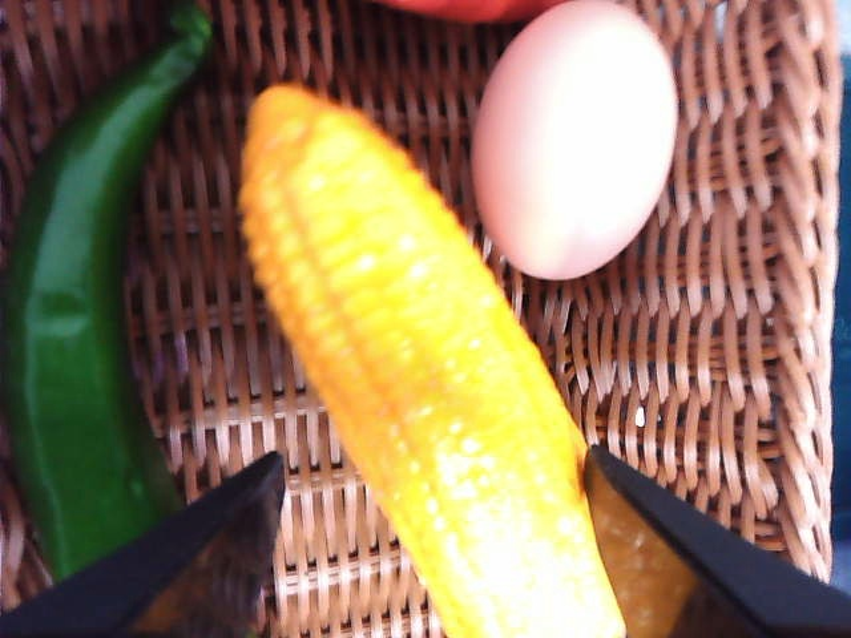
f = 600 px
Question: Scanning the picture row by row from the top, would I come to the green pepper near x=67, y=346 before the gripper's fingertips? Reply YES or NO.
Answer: YES.

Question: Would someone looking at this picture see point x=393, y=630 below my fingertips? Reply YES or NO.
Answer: YES.

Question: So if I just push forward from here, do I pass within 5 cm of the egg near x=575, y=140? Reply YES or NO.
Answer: NO

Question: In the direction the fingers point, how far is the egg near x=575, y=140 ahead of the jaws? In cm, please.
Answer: The egg near x=575, y=140 is 2.8 cm ahead.

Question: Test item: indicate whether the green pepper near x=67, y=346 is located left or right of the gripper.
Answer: Easy: left.

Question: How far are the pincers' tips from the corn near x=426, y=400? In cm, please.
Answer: Around 2.1 cm, I'd say.

